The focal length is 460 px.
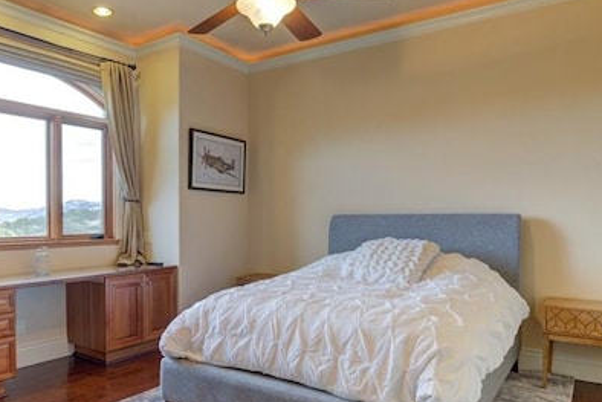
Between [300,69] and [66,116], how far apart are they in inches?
98.3

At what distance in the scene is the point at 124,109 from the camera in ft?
14.4

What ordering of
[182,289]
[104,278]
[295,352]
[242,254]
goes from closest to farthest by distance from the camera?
[295,352]
[104,278]
[182,289]
[242,254]

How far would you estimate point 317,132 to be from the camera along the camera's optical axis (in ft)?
16.7

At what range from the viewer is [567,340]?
3.53 metres

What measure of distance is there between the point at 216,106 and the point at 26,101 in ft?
6.21

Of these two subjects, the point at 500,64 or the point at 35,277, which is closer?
the point at 35,277

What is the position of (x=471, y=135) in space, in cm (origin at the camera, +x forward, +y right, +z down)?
(431, 145, -56)

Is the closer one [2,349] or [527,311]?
[2,349]

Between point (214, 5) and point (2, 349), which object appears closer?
point (2, 349)

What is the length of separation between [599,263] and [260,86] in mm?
3634

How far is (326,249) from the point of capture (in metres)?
4.97

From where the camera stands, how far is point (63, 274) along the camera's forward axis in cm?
361

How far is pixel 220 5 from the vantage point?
12.9 ft

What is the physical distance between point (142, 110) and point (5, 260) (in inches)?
78.8

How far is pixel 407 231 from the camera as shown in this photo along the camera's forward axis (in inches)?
171

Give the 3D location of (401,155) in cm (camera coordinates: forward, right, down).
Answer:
(462, 92, -43)

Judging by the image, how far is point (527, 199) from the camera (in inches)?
160

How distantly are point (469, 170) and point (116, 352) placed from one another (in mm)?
3472

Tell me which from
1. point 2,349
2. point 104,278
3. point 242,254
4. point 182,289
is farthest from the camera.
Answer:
point 242,254

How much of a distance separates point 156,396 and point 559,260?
10.7 feet

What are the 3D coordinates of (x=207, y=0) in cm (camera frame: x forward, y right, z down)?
(383, -79, -165)

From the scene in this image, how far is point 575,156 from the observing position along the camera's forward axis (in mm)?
3932
